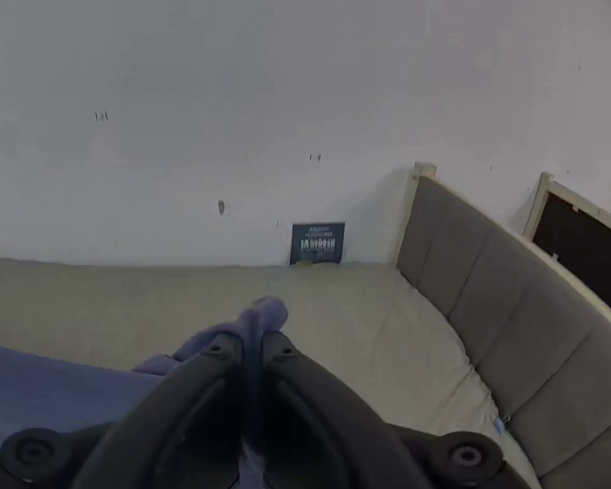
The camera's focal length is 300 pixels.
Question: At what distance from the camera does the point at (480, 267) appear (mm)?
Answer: It's about 618 millimeters away.

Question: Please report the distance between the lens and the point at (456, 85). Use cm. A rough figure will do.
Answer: Approximately 83 centimeters.

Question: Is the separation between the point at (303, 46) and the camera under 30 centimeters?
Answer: no

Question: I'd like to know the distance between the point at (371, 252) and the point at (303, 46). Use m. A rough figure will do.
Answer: Around 0.71 meters.

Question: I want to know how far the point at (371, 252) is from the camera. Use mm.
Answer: The camera is 1072 millimeters from the point at (371, 252).

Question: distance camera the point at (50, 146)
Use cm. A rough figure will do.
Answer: The point at (50, 146) sits about 61 centimeters away.

